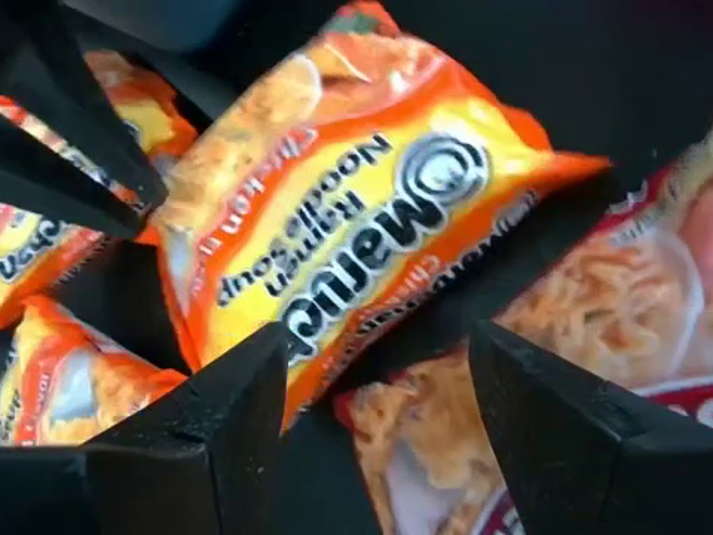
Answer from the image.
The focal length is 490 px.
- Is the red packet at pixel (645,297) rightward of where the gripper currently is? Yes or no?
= yes
